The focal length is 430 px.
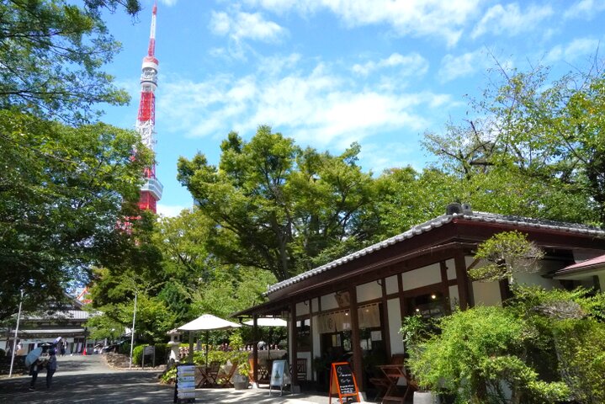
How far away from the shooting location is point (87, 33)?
909cm

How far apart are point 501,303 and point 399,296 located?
2.45 metres

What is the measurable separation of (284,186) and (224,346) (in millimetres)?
9155

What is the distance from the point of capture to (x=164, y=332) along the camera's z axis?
96.9ft

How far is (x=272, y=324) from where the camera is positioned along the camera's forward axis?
685 inches

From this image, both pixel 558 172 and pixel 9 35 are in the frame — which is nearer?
pixel 9 35

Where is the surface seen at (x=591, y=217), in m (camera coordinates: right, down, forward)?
(8.92, 0.48, 13.38)

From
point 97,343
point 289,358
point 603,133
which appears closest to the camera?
point 603,133

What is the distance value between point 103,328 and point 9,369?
6.52 metres

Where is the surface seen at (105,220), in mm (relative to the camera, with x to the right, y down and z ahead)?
(-7531, 692, 16547)

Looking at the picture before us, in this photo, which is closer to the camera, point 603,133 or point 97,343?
point 603,133

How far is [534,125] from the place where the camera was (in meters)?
12.4

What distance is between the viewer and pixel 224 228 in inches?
1045

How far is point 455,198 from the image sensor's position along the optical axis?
53.5 ft

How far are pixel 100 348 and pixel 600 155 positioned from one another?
202 feet

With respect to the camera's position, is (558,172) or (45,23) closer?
(45,23)

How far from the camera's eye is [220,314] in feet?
69.8

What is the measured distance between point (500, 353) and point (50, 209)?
1253cm

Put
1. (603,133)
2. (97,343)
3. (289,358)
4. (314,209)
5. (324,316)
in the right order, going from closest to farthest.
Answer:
(603,133) < (324,316) < (289,358) < (314,209) < (97,343)

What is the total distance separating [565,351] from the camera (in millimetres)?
5910

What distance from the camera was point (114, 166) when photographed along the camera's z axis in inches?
669

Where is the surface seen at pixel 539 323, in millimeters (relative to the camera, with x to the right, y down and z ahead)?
(3242, 1661, 5910)

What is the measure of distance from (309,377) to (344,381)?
16.4ft
